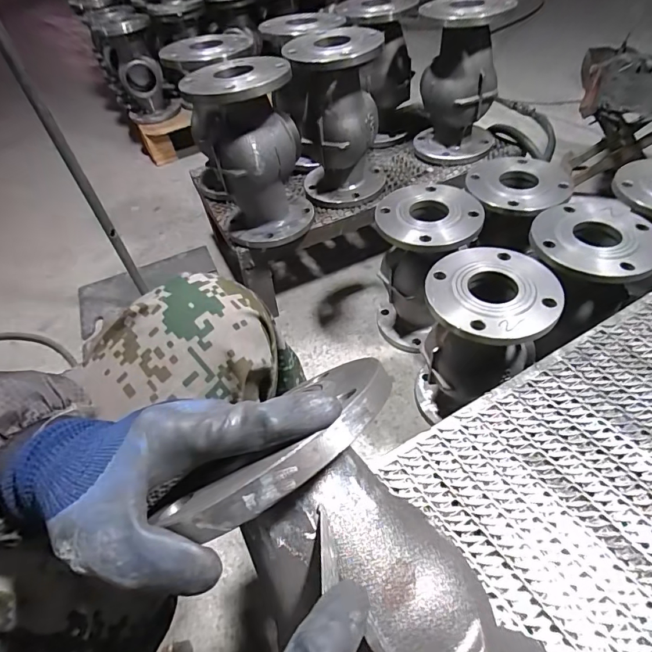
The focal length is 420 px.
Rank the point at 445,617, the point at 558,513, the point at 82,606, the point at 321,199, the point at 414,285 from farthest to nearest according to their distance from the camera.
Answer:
the point at 321,199 > the point at 414,285 > the point at 558,513 > the point at 82,606 > the point at 445,617

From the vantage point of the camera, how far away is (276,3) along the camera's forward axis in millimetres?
1296

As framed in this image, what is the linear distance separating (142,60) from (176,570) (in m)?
1.469

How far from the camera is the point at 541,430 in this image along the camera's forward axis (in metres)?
0.521

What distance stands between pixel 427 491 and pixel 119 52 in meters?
1.480

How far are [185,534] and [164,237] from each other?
1.161 meters

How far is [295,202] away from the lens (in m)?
0.887

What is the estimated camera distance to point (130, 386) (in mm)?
300

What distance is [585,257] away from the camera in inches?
24.09

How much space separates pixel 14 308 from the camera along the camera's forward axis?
1.108m

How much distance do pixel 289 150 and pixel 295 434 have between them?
0.590 m

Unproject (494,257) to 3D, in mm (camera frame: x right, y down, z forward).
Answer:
(245, -99, 615)

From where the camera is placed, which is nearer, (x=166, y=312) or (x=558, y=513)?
(x=166, y=312)

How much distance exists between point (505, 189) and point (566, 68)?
4.948 ft

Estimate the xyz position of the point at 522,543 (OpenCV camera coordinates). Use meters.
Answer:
(0.205, 0.227, 0.441)

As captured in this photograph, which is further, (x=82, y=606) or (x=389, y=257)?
(x=389, y=257)

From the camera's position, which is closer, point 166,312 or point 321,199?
point 166,312

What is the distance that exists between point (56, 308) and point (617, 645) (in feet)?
4.013

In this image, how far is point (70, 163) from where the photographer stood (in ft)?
2.463

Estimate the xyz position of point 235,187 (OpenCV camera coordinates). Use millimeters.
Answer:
(-166, -252, 774)

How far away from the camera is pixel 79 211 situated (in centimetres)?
134.8

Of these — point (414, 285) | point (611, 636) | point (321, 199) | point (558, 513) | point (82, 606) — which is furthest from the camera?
point (321, 199)

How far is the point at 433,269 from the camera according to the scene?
0.608 m
